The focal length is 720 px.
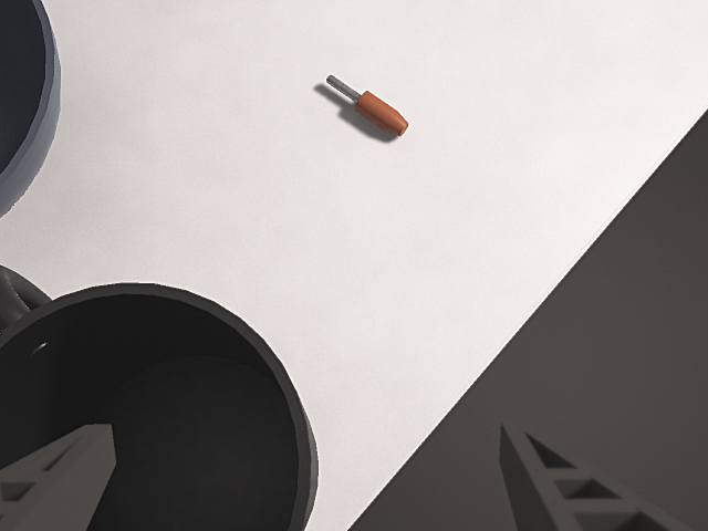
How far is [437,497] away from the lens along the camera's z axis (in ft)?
3.32

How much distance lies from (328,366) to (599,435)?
871 mm

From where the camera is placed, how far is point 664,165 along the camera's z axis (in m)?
1.17

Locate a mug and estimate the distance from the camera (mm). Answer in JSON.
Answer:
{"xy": [154, 395], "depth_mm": 271}

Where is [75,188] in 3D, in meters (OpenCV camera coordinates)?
(-0.116, -0.032, 0.297)

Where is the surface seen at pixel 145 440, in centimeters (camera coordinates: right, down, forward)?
(-7.8, 6.5, 26.6)

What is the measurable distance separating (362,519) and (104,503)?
2.609 ft

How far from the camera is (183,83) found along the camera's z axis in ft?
1.02

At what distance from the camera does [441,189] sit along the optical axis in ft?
0.99

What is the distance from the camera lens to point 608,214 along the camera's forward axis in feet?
0.99

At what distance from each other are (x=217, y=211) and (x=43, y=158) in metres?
0.07

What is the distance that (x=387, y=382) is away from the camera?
0.915 ft

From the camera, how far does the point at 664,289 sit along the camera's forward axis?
110.8cm

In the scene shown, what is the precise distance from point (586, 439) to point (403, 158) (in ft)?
2.80

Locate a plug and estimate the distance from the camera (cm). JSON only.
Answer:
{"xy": [373, 108], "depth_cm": 30.1}

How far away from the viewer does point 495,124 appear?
0.31 m
